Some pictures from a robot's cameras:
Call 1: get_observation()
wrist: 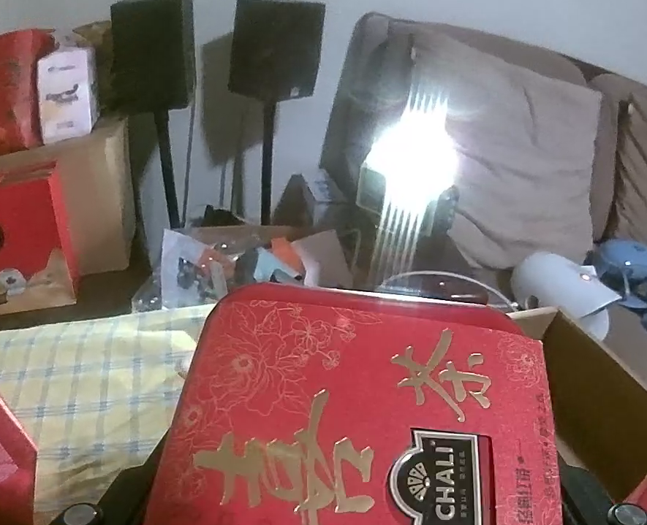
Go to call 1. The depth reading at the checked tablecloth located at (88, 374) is 348 mm.
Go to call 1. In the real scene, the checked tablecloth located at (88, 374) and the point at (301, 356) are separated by 339 mm, point to point.
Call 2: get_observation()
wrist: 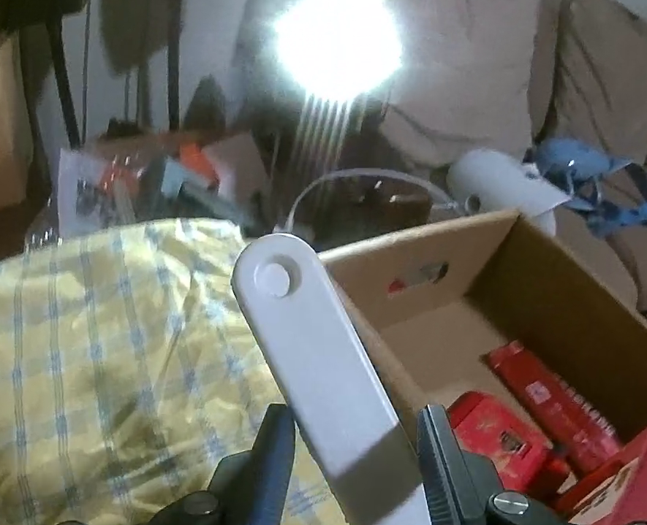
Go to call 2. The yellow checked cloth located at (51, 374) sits 238 mm from the camera.
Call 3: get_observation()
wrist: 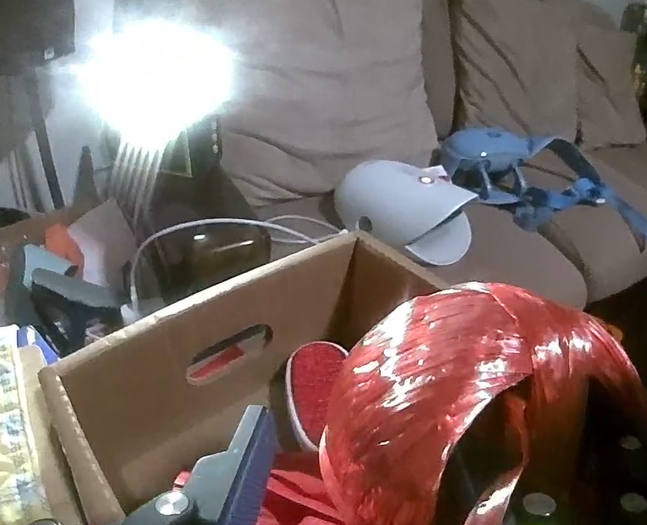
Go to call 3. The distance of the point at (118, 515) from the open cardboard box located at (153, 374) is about 116 mm.
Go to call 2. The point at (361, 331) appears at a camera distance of 262 mm.
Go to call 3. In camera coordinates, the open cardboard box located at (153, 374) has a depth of 259 mm.
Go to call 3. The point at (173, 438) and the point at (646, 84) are 2202 mm apart.
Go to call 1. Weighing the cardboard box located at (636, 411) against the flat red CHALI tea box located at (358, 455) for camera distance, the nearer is the flat red CHALI tea box.
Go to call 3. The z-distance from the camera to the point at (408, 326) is 118 mm.
